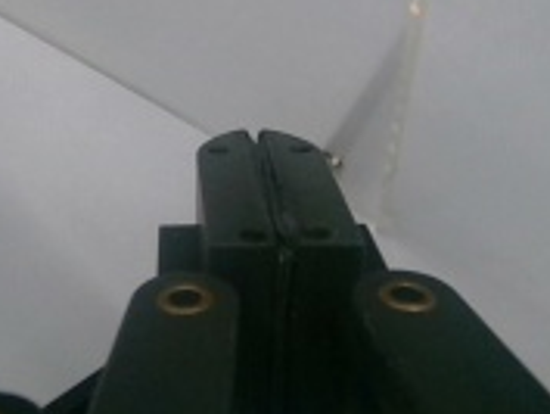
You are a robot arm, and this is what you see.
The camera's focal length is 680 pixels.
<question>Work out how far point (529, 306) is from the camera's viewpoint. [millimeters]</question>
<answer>151mm, roughly.</answer>
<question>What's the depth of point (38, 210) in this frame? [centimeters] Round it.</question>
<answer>Looks like 16cm.</answer>
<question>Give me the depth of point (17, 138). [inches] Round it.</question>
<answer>Looks like 7in.</answer>
